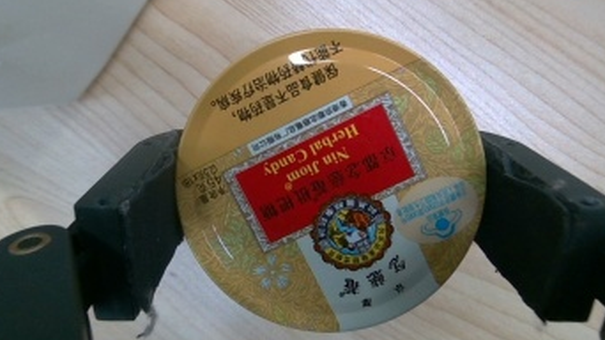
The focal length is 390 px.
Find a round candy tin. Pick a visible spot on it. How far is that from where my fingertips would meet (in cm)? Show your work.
Where the fingertips would meet: at (323, 155), depth ≈ 11.2 cm
Round candy tin: at (331, 181), depth ≈ 8.0 cm
Forward = object depth − fingertip depth = 8.0 − 11.2 = -3.2 cm
Right of the fingertips ≈ -0.1 cm
Down from the fingertips ≈ 0.4 cm
Straight-line distance = √(forward² + right² + down²) = √((-3.2)² + (-0.1)² + 0.4²) = 3.2 cm
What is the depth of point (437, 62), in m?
0.16
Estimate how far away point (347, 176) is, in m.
0.08
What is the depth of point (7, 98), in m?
0.12
